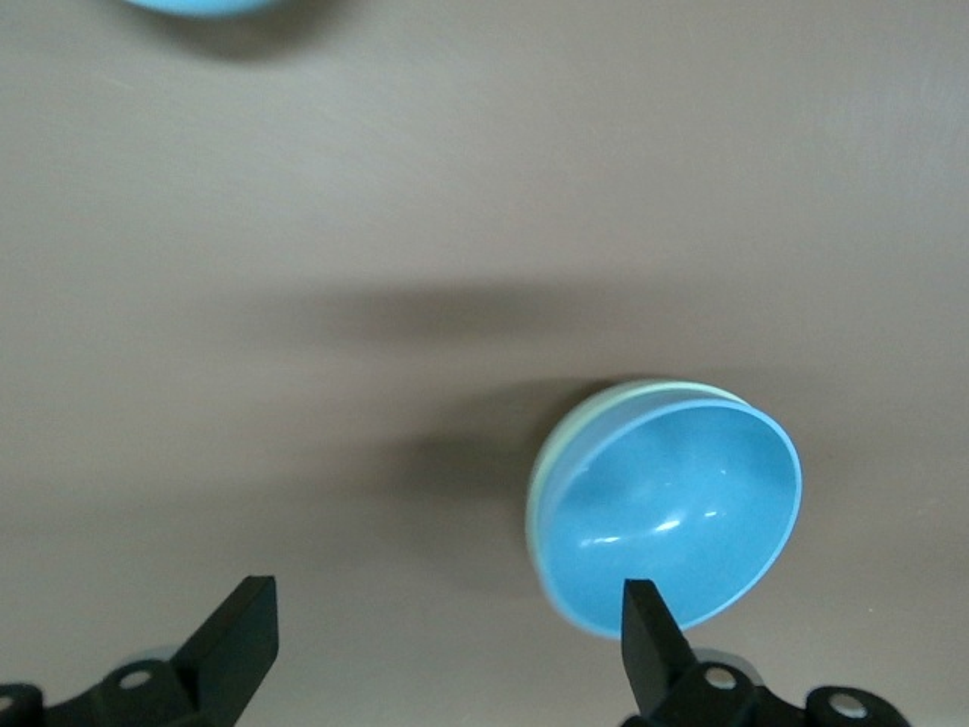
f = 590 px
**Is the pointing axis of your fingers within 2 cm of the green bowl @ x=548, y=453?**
Nope

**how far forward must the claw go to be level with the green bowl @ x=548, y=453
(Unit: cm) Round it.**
13 cm

